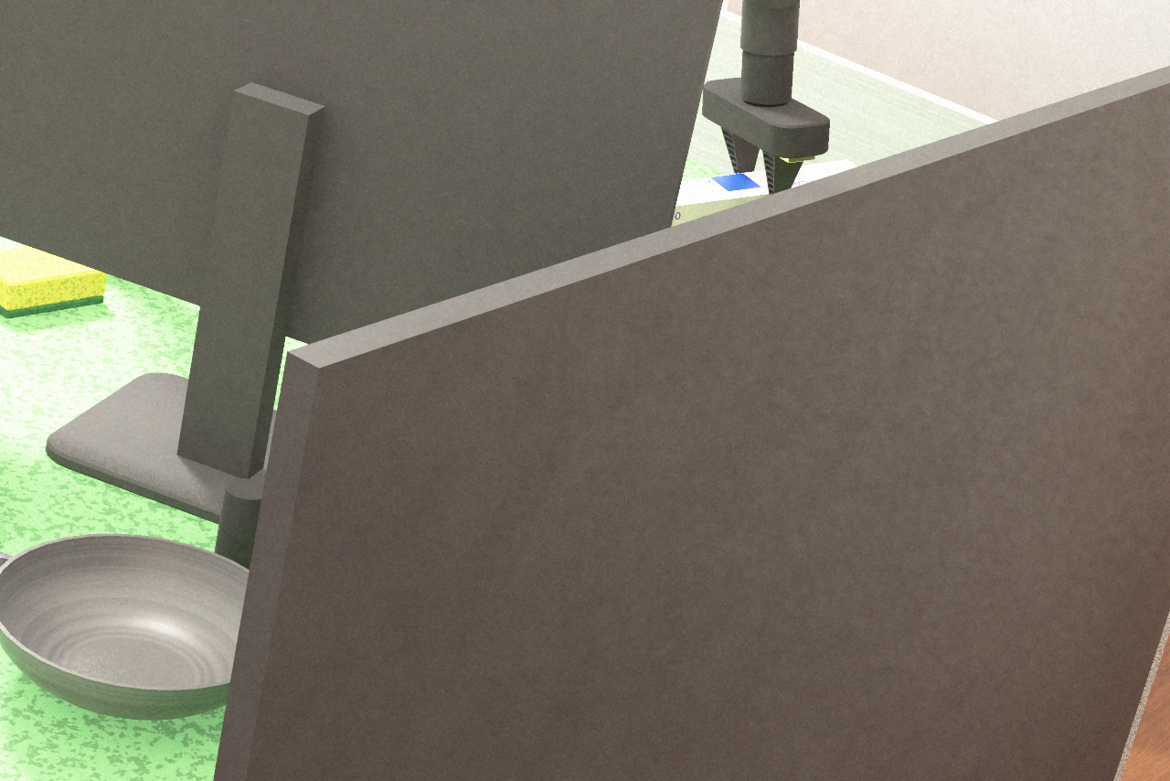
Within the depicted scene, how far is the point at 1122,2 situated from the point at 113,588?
5.018ft

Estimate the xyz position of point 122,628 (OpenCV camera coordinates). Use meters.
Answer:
(-0.286, 0.147, 1.720)

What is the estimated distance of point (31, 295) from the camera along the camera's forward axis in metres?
2.10

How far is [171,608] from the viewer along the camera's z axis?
1735 mm

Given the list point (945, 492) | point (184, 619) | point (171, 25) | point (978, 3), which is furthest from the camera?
point (978, 3)

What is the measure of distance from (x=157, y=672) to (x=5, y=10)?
0.50 metres

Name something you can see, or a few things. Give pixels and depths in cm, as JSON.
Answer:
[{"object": "monitor", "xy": [323, 177], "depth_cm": 185.1}, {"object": "cylinder", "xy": [239, 520], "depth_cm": 178.3}]

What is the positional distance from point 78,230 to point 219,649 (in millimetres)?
371

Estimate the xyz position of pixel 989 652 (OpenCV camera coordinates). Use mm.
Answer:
(318, 206, 2188)

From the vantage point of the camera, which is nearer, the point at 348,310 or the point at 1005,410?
the point at 348,310

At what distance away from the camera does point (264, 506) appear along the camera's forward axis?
1322 millimetres

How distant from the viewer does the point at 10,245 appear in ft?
7.29

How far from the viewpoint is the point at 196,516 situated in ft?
6.16

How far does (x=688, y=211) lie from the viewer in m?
2.19

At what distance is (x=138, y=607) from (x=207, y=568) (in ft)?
0.16

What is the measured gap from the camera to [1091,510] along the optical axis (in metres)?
2.25

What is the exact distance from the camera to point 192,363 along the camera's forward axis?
6.244ft

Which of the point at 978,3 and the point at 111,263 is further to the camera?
the point at 978,3
